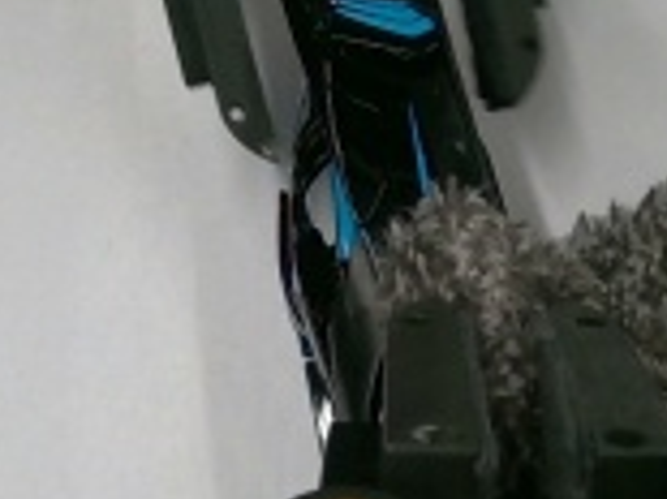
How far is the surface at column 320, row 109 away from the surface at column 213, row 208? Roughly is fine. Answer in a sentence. They're about 6 centimeters apart.
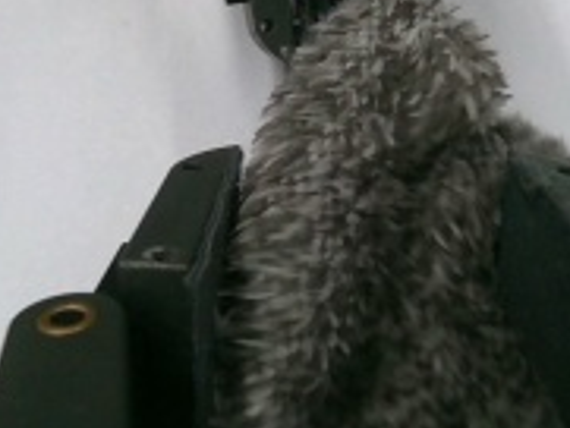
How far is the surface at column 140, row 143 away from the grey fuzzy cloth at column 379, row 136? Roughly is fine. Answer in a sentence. They're about 12 centimeters apart.
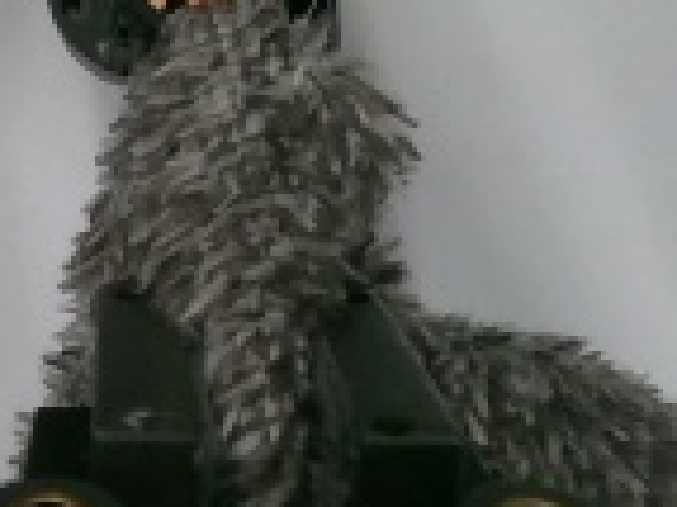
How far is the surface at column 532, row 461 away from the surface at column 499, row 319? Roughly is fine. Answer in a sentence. They're about 13 centimeters apart.
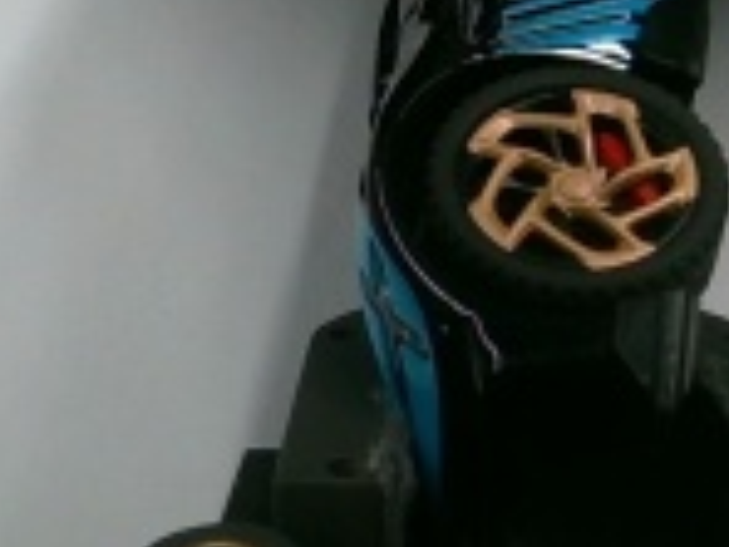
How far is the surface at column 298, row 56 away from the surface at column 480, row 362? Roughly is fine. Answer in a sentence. They're about 11 centimeters apart.
